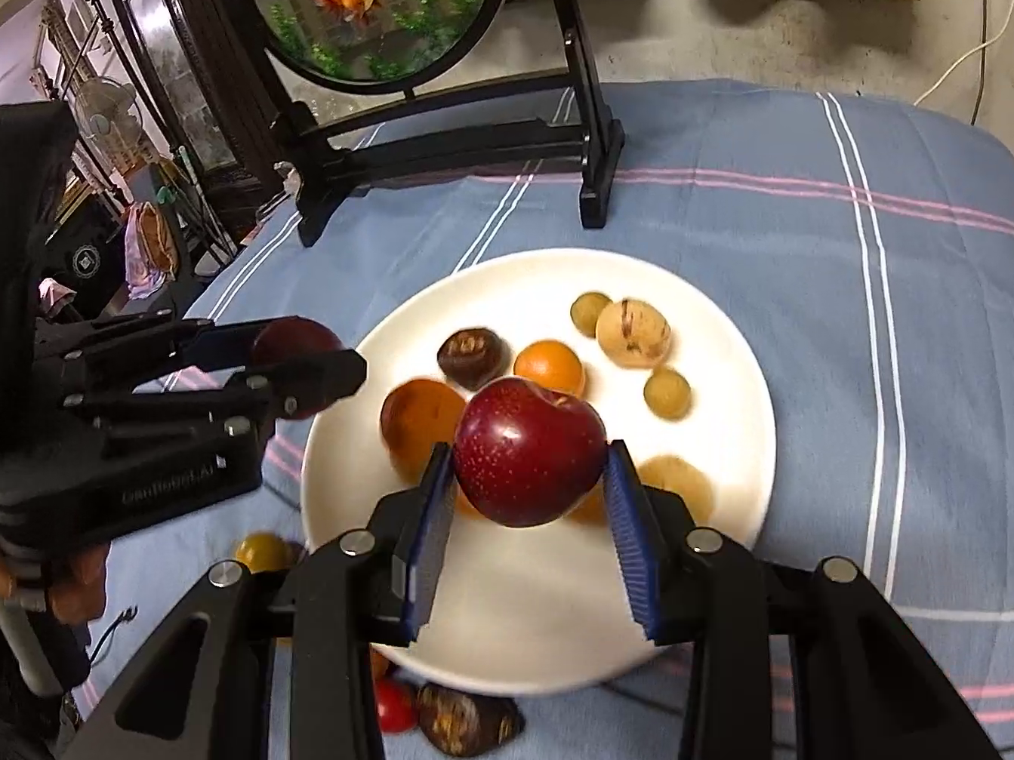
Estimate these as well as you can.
Operator: Starting at the camera, which would the arm touch after the shorter straight move, the red apple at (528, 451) or the orange at (553, 366)?
(A) the orange
(B) the red apple
Robot: B
Operator: With focus locked on the red apple, does the orange at (553, 366) sit in front of the focus or behind the focus?
(A) in front of the focus
(B) behind the focus
Robot: B
